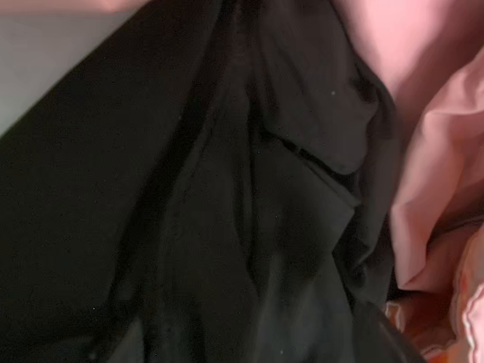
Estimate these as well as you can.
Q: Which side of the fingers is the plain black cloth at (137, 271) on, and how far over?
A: left by 0.029 metres
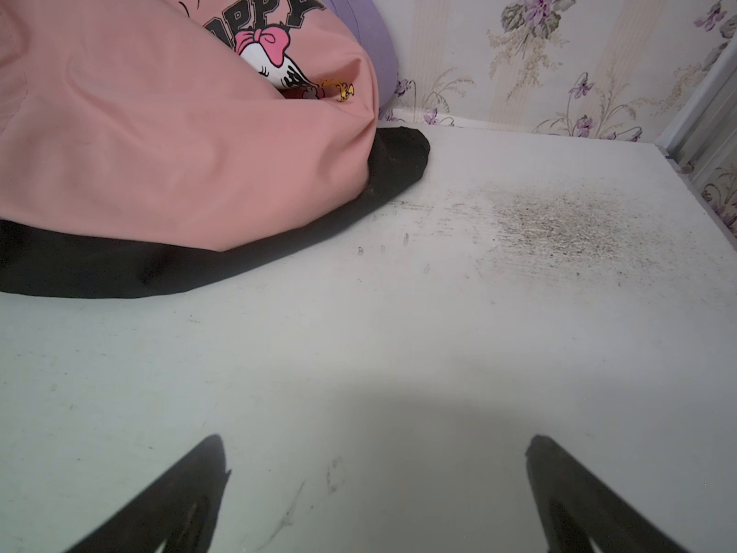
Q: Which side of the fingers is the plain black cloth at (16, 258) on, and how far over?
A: left by 0.249 metres
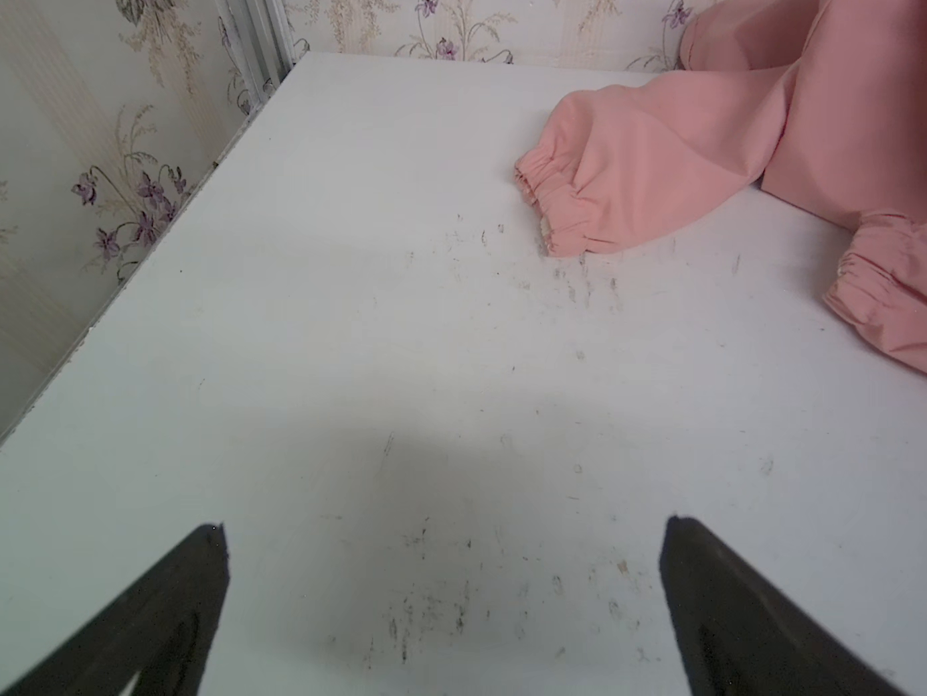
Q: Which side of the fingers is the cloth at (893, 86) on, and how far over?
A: right by 0.245 metres
